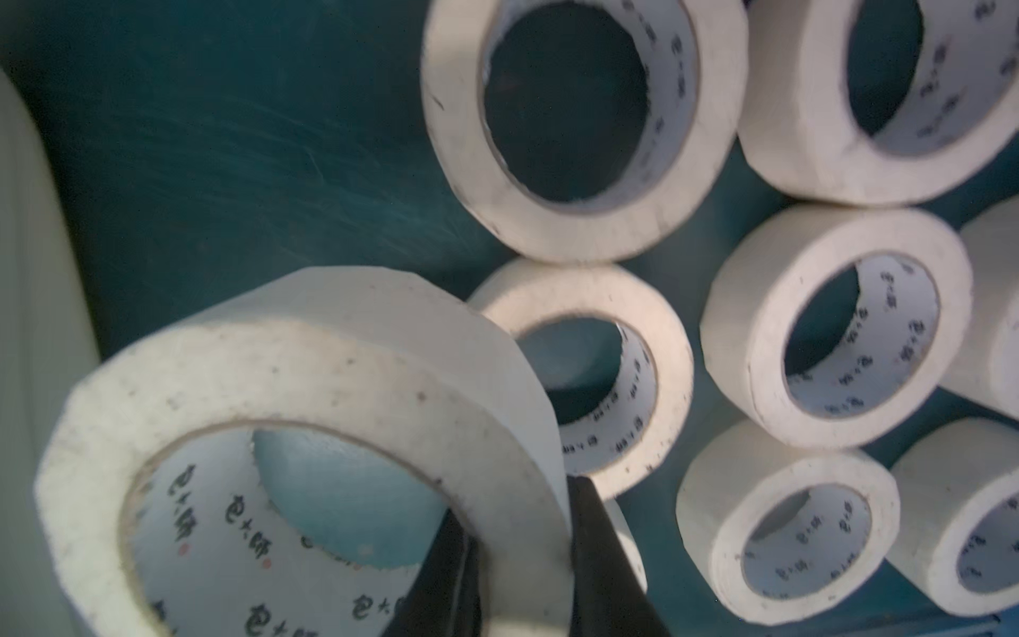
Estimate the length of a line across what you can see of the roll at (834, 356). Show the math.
Real span ≈ 11.5 cm
Edge pixels: (830, 448), (841, 208)
Span in pixels = √((841 − 830)² + (448 − 208)²) = 240 px
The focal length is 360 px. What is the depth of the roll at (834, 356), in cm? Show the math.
Depth = focal length × real span ÷ span in pixels = 360 × 11.5 ÷ 240 = 17.2 cm
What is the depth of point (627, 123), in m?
0.166
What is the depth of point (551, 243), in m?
0.143
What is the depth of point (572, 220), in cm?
14.1
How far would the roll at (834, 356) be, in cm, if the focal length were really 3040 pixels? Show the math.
Depth = focal length × real span ÷ span in pixels = 3040 × 11.5 ÷ 240 = 145.7 cm
